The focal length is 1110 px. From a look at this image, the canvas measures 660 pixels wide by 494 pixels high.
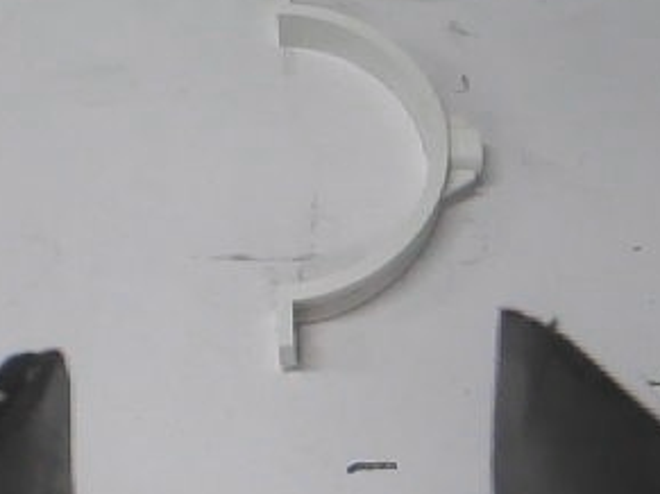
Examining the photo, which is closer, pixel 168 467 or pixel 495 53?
pixel 168 467

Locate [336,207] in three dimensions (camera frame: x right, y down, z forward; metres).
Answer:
(0.002, -0.014, 0.401)

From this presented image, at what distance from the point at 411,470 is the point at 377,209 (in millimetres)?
92

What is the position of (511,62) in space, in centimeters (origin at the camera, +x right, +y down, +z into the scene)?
(7.0, -7.1, 42.8)

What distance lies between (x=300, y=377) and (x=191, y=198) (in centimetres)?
7.7

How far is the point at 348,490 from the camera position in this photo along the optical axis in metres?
0.358

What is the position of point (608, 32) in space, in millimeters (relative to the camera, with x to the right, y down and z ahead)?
(108, -83, 433)

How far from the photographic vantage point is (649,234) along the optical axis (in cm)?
39.6

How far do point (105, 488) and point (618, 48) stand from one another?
24.6 cm

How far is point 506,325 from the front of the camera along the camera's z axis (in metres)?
0.382

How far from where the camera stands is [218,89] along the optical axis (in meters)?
0.422

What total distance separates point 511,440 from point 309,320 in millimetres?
268

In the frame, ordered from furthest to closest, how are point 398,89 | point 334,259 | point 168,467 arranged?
1. point 398,89
2. point 334,259
3. point 168,467

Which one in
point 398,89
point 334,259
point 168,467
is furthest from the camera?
point 398,89

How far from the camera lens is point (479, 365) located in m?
0.376

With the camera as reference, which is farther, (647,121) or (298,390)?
(647,121)

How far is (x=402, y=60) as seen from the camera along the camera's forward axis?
0.405 metres

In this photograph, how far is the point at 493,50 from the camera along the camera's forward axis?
0.430 meters

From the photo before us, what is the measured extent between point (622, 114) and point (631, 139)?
0.036 feet

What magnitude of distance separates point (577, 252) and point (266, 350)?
0.368 ft

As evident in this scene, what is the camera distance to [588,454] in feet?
0.300

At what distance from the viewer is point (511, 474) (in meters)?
0.115
